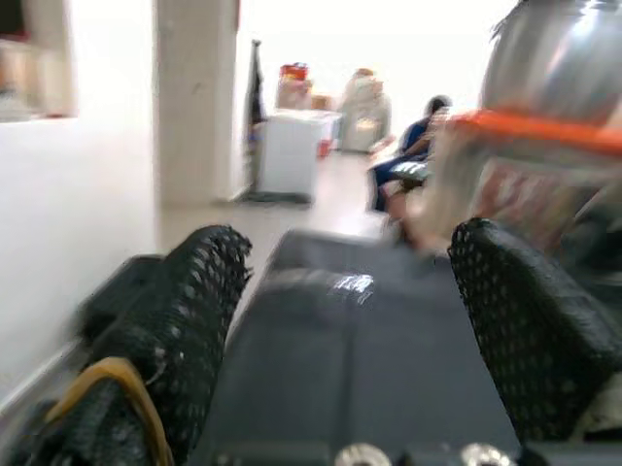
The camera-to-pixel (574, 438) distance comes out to 60 mm.
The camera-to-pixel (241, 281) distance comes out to 94 mm.
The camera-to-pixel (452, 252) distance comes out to 100 mm.
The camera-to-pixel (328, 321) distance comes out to 610 mm.
